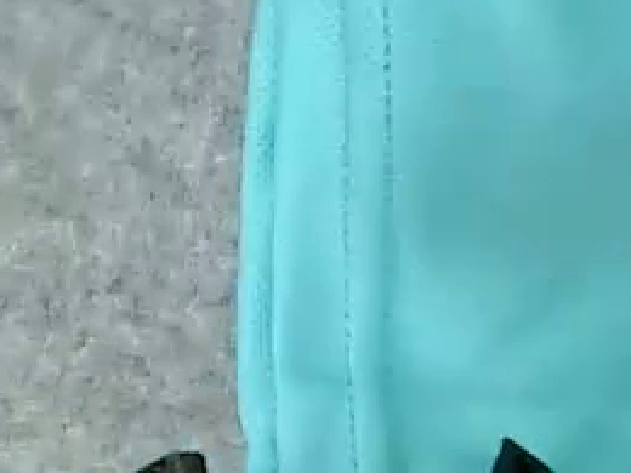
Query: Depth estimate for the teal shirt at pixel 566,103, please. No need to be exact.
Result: The camera sees the teal shirt at pixel 566,103 at a depth of 14 cm.
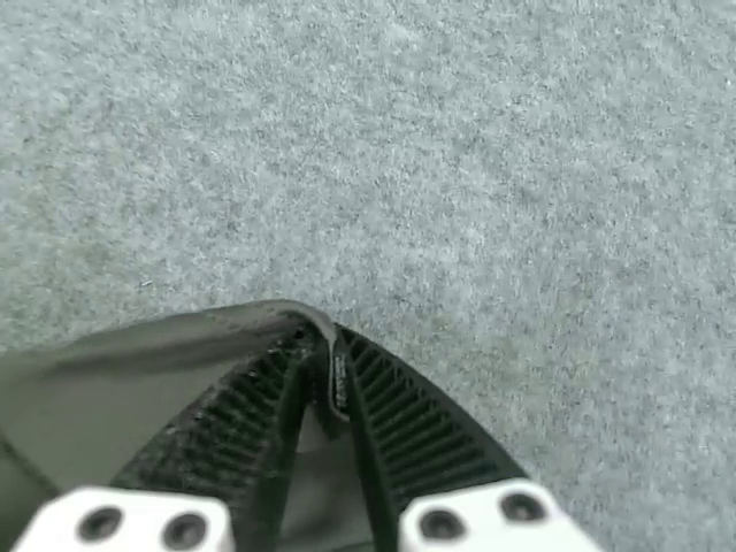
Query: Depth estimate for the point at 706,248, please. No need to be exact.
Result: The camera sees the point at 706,248 at a depth of 23 cm.
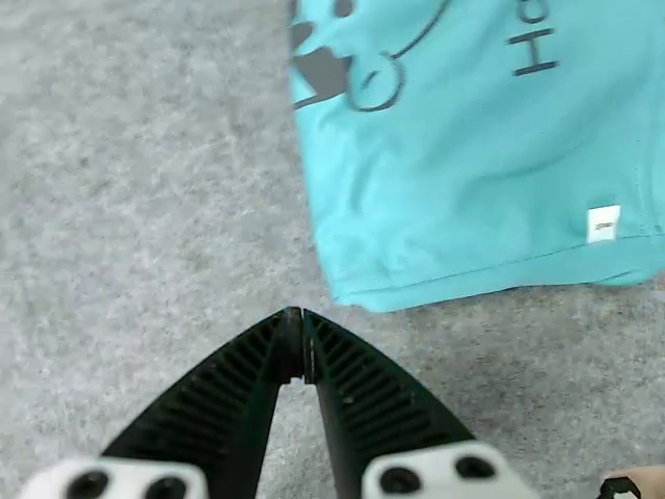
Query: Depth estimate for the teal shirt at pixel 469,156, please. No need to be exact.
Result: The camera sees the teal shirt at pixel 469,156 at a depth of 21 cm.
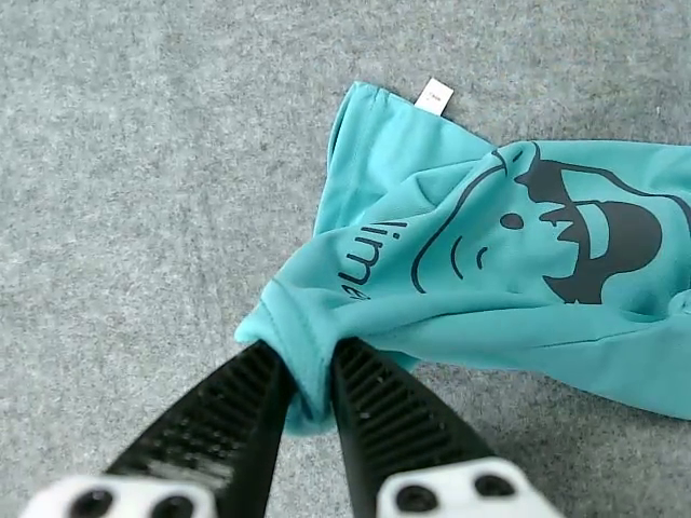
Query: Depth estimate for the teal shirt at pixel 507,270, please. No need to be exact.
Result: The camera sees the teal shirt at pixel 507,270 at a depth of 22 cm.
